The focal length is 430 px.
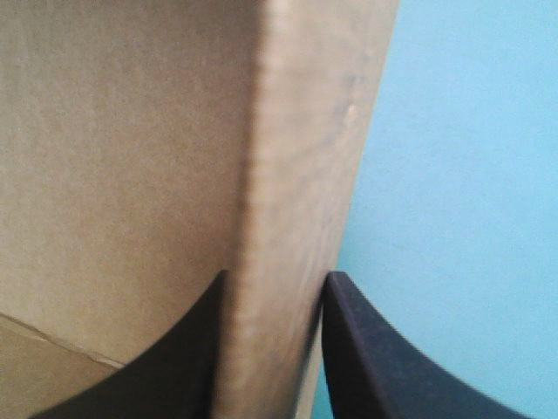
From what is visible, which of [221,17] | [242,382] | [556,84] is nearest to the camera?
[242,382]

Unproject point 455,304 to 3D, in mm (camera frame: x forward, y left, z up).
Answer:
(267, -109, -71)

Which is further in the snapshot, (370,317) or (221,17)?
(221,17)

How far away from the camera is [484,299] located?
0.27 meters

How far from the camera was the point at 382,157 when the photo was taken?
10.59 inches

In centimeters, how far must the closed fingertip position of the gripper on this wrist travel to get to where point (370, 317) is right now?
3.4

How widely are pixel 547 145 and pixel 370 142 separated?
4.20 inches

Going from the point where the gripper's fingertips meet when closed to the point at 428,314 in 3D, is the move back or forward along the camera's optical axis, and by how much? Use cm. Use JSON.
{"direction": "forward", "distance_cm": 14.5}

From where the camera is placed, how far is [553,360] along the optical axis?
0.866ft

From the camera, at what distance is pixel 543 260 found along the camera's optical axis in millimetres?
266

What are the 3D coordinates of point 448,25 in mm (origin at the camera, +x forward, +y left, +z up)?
(266, -104, 100)

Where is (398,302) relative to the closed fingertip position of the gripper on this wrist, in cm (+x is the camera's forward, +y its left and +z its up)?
(14.6, -7.3, -3.8)

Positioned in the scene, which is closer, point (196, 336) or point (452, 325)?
point (196, 336)

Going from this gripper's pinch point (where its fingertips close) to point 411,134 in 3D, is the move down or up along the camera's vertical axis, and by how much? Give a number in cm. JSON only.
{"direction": "up", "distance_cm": 6.6}

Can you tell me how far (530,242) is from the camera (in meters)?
0.27

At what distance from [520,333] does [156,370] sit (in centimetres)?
26.2

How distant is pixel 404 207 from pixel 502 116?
3.18 inches

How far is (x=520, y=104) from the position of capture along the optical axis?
26.5 cm

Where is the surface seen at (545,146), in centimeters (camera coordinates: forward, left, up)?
(26.5, -16.3, 2.6)

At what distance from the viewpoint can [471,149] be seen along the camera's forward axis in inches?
10.50

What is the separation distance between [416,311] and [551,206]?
10.4 centimetres

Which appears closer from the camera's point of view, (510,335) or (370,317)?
(370,317)

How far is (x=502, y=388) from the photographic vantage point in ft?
0.86

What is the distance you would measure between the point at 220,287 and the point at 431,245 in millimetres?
196

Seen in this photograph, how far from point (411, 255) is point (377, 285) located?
28 millimetres

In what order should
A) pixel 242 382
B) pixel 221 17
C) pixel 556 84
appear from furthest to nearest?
pixel 556 84 → pixel 221 17 → pixel 242 382

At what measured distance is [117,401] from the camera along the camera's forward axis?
6.2 cm
